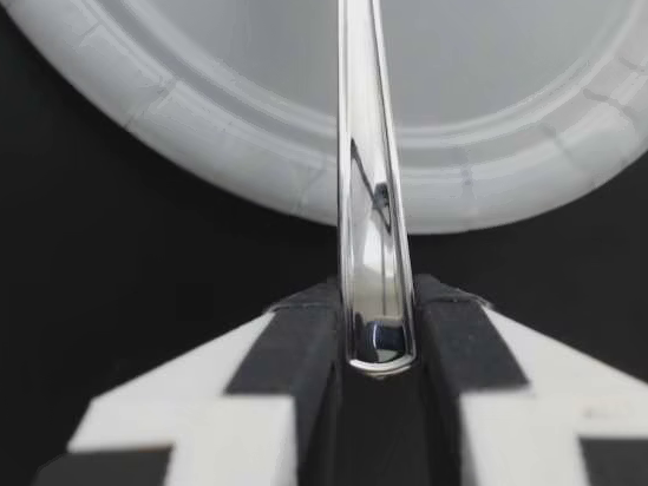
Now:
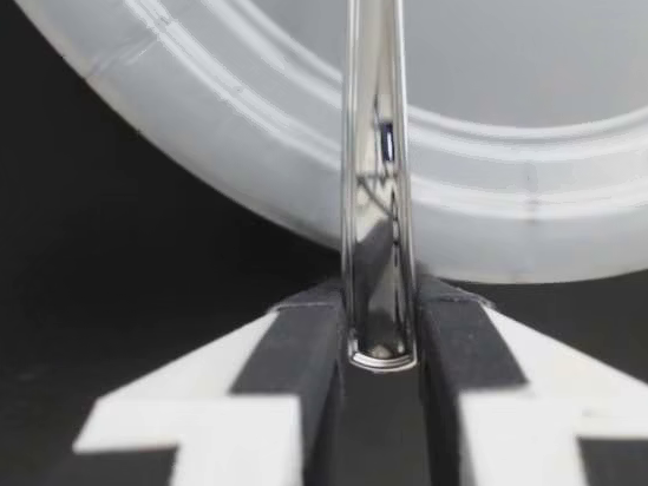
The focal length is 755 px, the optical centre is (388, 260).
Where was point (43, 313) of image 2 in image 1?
[116, 314]
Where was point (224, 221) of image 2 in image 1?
[240, 221]
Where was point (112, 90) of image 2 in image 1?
[145, 132]
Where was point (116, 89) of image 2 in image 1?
[147, 131]
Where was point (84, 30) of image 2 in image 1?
[118, 94]
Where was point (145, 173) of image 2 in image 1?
[176, 194]
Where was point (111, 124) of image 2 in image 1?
[145, 162]
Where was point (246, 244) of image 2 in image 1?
[259, 237]
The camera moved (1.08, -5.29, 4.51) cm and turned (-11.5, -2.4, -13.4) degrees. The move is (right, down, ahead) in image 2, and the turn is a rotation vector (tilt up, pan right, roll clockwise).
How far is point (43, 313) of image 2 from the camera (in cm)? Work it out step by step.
Same point in image 1: (116, 314)
Lens distortion: small
With the camera's turn undone = (116, 314) rotated by (11.5, 2.4, 13.4) degrees = (160, 102)
Disparity in y = 102 - 313 = -211 px
Pixels from centre = 102 - 260 = -158 px
Depth = (focal length * move down - pixels from centre * move ahead) / disparity = (755 * (-5.29) - (-158) * 4.51) / (-211) = (-3993.95 - (-712.58)) / (-211) = -3281.37 / (-211) = 15.6 cm
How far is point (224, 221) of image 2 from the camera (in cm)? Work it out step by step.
Same point in image 1: (240, 221)
Lens distortion: small
With the camera's turn undone = (240, 221) rotated by (11.5, 2.4, 13.4) degrees = (299, 37)
Disparity in y = 37 - 221 = -184 px
Pixels from centre = 37 - 260 = -223 px
Depth = (focal length * move down - pixels from centre * move ahead) / disparity = (755 * (-5.29) - (-223) * 4.51) / (-184) = (-3993.95 - (-1005.73)) / (-184) = -2988.22 / (-184) = 16.2 cm
